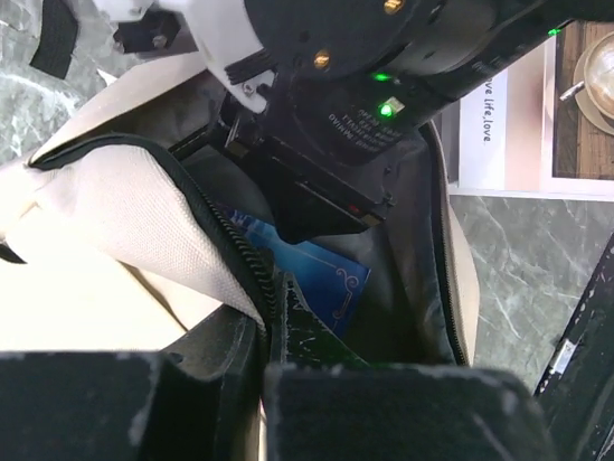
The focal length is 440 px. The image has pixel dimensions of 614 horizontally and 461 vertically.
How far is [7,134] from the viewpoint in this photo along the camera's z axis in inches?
13.42

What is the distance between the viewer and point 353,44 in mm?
94

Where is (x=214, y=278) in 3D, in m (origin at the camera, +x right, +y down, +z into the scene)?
(-0.025, 0.013, 0.116)

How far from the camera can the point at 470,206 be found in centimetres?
35.4

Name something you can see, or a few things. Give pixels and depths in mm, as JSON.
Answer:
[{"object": "book", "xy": [321, 276], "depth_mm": 305}]

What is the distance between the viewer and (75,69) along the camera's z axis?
34.4cm

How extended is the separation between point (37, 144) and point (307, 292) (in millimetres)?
246

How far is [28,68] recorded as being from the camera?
342 millimetres

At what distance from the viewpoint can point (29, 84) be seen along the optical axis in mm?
342

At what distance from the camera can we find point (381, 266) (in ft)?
1.019

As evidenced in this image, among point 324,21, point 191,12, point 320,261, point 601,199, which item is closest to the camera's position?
point 324,21

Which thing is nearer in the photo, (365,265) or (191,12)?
(191,12)

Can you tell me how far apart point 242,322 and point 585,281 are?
353mm

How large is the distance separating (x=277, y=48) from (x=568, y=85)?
0.285 m

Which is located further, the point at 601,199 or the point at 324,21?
the point at 601,199

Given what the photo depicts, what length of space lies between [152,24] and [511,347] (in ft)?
1.112

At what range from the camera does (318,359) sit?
0.254ft

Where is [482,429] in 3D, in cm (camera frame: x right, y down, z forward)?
(1.2, 1.4, 3.1)
